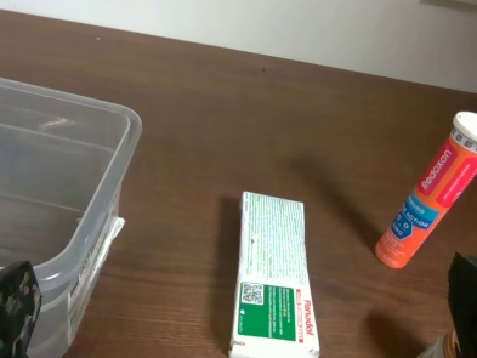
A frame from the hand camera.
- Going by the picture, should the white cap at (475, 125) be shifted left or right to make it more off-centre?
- Right
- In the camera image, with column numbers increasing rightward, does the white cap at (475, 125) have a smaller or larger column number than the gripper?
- Larger
